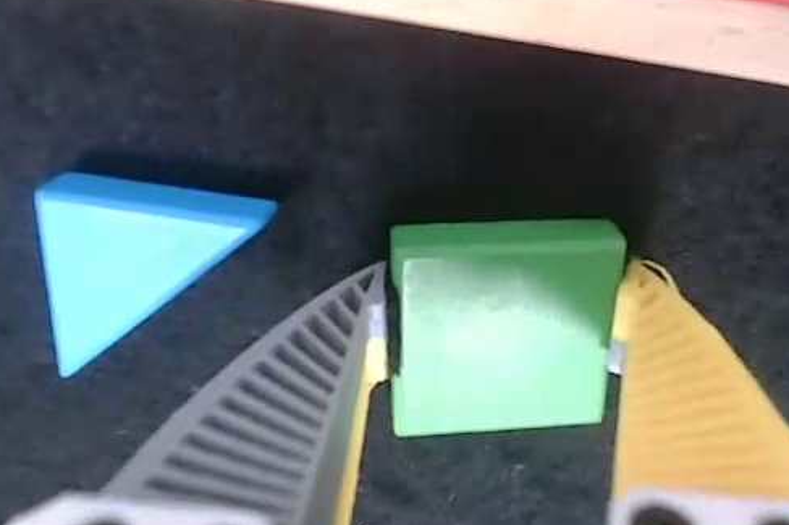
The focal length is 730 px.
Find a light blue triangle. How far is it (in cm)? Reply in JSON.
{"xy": [125, 256], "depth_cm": 10.9}
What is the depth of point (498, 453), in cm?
13.0
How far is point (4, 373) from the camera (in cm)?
12.8
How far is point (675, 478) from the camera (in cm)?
8.3
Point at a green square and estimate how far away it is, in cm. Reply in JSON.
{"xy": [505, 328], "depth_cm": 11.5}
